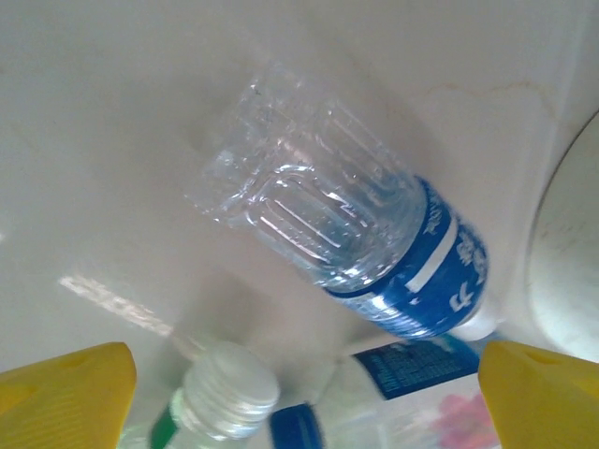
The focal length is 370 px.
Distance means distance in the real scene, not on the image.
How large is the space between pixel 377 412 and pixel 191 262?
114 mm

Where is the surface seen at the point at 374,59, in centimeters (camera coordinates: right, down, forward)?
(3.5, -7.6, 16.9)

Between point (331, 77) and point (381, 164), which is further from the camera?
point (381, 164)

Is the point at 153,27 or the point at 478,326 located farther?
the point at 478,326

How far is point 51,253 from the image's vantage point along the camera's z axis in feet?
0.498

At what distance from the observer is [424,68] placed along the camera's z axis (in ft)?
0.584

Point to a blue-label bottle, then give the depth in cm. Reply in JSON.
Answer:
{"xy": [374, 243], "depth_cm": 14.6}

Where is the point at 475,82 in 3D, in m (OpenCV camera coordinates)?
(0.091, -0.073, 0.189)

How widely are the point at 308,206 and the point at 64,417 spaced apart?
0.129m

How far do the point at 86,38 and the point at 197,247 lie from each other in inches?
3.64

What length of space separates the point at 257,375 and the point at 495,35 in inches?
7.97

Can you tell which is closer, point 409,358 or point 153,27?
point 153,27

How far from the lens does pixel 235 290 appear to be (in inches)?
7.19

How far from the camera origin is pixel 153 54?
0.142 m

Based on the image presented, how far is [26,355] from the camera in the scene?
0.529 ft

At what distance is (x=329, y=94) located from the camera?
168mm

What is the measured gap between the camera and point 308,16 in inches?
6.10

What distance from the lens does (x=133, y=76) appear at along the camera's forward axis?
0.142 m
